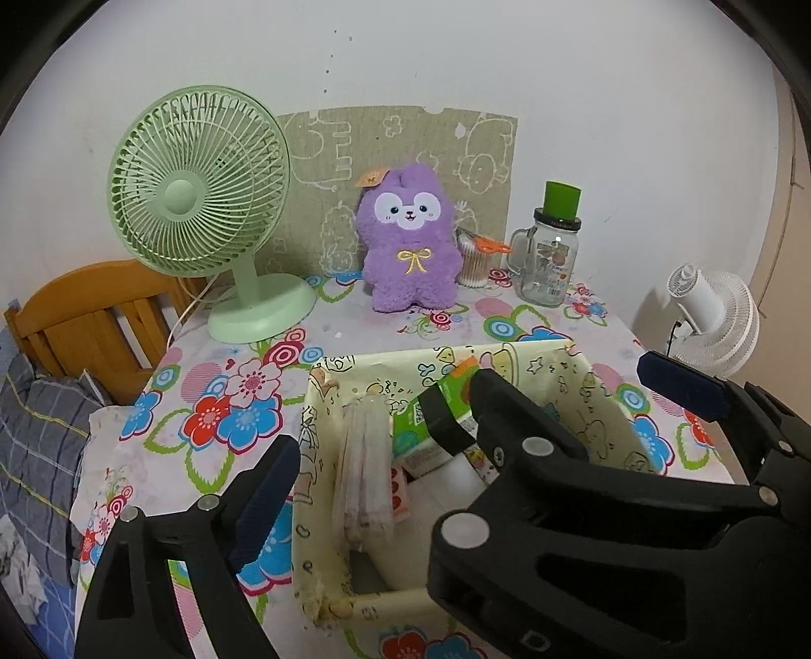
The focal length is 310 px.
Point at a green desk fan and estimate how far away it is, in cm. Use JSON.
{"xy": [198, 188], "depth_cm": 20.8}
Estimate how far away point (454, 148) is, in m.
0.410
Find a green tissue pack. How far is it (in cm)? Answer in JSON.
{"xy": [446, 406], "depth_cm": 18.1}
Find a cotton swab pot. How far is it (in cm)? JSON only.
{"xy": [477, 259], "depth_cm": 45.1}
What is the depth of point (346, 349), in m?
0.363
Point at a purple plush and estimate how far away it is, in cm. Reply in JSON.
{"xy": [411, 249], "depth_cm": 38.6}
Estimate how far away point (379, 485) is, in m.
0.159
